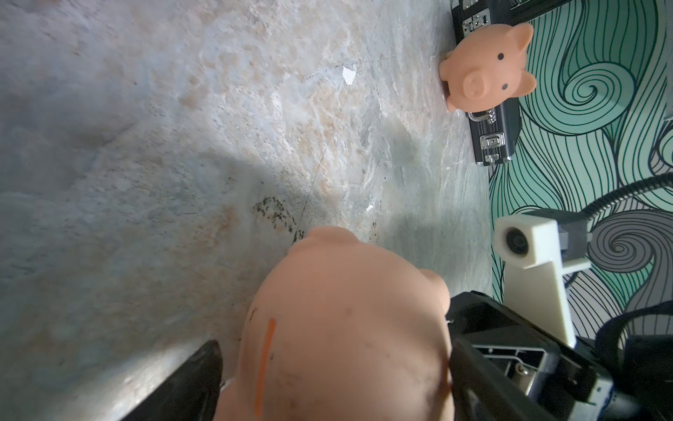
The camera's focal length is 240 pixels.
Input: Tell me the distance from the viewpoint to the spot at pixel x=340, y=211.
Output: ~7.6 in
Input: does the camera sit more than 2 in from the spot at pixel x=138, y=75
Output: yep
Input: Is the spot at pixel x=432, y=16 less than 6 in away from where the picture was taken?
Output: nope
